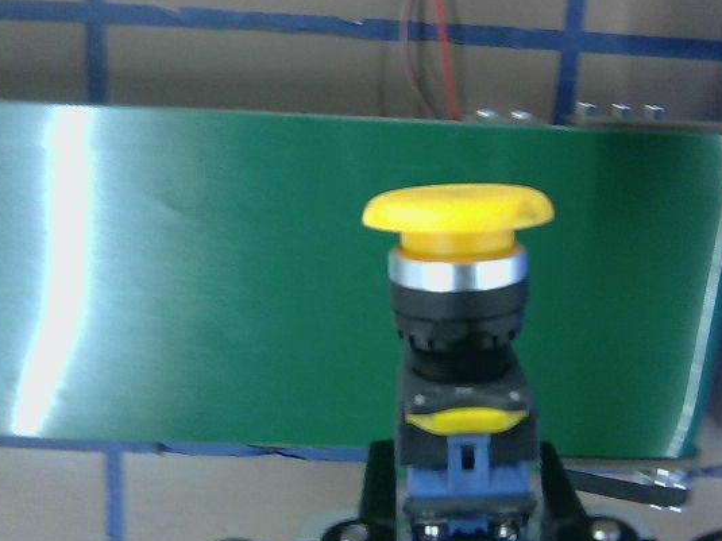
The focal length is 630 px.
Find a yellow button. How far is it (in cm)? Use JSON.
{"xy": [456, 211], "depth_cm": 12.4}
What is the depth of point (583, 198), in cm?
26.2
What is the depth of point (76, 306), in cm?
27.0
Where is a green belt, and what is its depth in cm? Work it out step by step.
Pixel: (184, 282)
Edges: (357, 445), (369, 120)
Size in pixels = sqrt((369 - 357)^2 + (445 - 120)^2) = 325 px
True size: about 14.4 cm
Distance = focal length * true size / size in pixels = 630 * 14.4 / 325 = 27.9 cm
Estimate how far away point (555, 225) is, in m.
0.265
